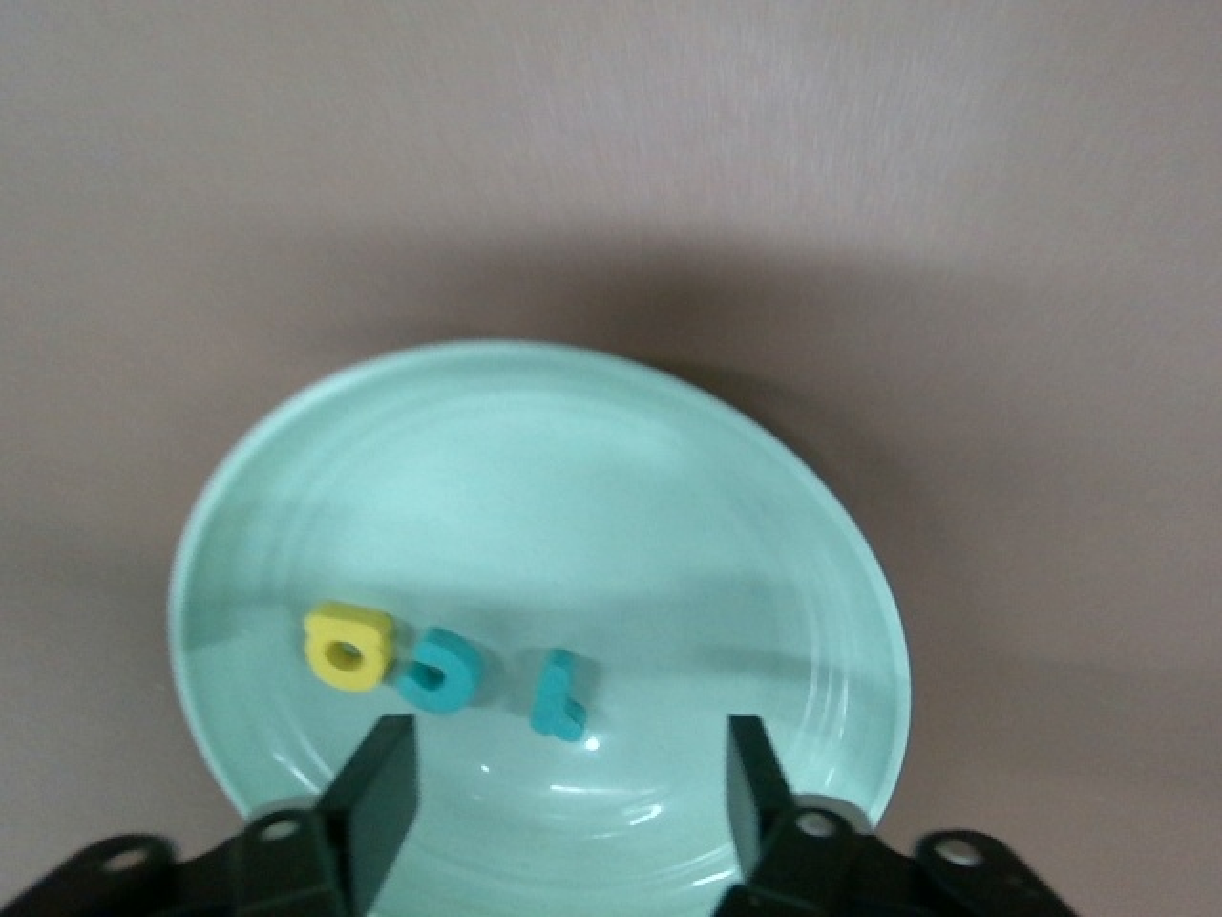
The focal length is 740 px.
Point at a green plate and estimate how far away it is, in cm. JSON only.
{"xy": [537, 480], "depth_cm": 19.9}
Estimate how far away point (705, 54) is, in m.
0.165
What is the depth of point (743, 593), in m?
0.204
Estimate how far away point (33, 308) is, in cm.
20.2
